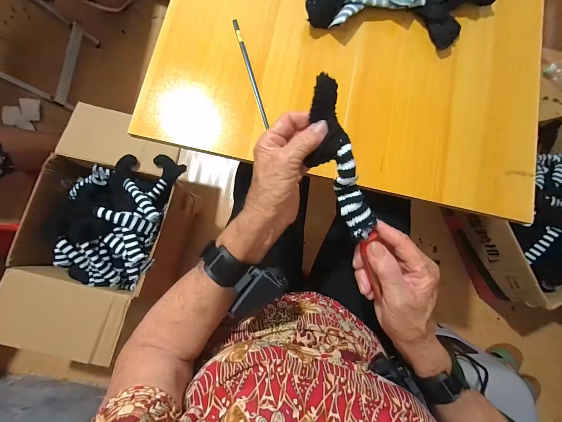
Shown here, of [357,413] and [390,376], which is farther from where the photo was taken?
[390,376]

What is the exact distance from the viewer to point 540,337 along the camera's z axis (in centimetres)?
86.6

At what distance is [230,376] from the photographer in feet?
0.791

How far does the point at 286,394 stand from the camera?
0.756ft

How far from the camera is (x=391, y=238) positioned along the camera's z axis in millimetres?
272

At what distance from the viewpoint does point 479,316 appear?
869 mm

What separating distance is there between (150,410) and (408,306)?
0.782ft

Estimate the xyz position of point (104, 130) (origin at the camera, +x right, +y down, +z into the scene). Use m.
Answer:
(-0.419, -0.192, 0.618)

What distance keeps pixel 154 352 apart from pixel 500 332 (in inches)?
42.68

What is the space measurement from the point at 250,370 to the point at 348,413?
97mm

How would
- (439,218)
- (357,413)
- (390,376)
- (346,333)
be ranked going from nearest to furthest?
1. (357,413)
2. (390,376)
3. (346,333)
4. (439,218)

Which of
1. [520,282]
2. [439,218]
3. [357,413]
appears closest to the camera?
[357,413]

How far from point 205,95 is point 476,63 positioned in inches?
16.83

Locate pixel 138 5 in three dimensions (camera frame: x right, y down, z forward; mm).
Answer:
(-517, -743, 942)

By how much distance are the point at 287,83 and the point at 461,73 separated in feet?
0.906

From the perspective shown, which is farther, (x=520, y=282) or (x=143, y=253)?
(x=520, y=282)

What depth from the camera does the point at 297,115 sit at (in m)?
0.271

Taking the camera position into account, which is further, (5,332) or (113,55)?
(113,55)

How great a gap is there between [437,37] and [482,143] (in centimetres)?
18.3

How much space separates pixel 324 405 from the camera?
236 millimetres

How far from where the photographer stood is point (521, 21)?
429mm

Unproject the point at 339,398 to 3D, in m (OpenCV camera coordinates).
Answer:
(0.054, 0.174, 0.242)

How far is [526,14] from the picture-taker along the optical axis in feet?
1.426
